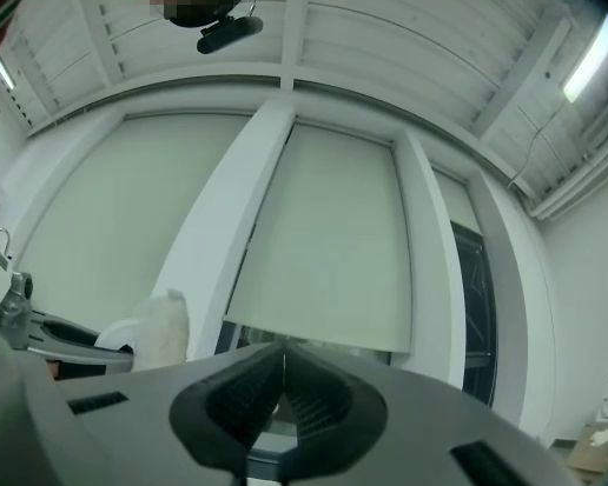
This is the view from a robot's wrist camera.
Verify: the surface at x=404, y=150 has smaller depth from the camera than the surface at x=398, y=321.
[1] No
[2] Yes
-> [1] No
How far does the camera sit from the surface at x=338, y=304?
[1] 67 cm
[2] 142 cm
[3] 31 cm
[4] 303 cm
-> [1] 67 cm
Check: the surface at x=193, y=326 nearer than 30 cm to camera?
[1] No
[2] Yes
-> [1] No
